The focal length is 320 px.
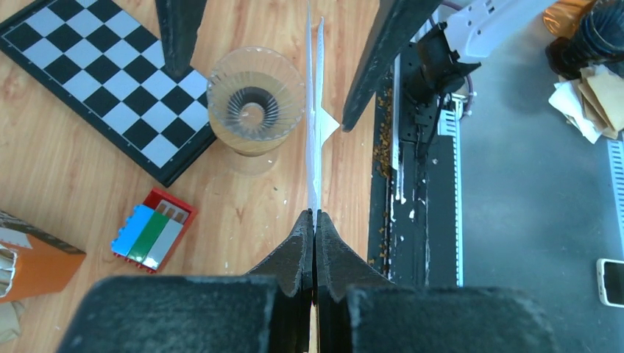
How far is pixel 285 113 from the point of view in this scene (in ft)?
1.132

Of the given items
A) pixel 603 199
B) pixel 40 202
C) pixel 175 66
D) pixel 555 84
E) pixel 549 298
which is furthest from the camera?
pixel 555 84

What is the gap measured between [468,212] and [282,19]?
475 millimetres

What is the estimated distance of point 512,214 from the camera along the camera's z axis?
56.6cm

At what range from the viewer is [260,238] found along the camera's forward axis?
0.478 m

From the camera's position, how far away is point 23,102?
1.499ft

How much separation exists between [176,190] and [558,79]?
2.520 ft

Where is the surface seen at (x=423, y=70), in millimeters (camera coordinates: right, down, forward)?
(162, -167, 486)

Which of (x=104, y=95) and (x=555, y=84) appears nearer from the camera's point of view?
(x=104, y=95)

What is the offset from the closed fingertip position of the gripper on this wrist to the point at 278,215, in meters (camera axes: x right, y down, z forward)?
(-0.059, 0.037, 0.341)

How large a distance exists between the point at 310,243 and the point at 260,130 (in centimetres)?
27.2

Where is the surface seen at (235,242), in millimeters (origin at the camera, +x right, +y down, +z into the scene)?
(-122, 93, 470)

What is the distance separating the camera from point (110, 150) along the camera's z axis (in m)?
0.465

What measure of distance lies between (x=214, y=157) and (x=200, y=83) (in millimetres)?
113

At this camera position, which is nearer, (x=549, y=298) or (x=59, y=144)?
(x=59, y=144)

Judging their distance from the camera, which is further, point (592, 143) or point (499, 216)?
point (592, 143)

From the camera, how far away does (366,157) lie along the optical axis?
0.540 m

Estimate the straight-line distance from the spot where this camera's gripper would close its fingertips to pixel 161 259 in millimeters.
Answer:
333

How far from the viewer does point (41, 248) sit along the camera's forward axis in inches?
14.23

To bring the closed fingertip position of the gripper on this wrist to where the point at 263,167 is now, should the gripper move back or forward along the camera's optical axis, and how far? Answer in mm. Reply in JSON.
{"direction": "forward", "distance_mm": 353}

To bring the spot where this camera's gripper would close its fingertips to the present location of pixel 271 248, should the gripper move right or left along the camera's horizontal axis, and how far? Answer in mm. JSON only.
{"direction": "left", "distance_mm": 68}

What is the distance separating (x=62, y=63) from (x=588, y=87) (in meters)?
0.911

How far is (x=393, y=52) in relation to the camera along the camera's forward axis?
5.01 inches

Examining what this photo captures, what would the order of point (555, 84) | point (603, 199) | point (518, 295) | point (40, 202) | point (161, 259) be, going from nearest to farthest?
point (518, 295), point (161, 259), point (40, 202), point (603, 199), point (555, 84)

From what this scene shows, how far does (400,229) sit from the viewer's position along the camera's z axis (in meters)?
0.523

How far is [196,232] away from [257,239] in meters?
0.088

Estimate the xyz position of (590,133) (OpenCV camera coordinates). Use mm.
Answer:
(546, -92, 630)
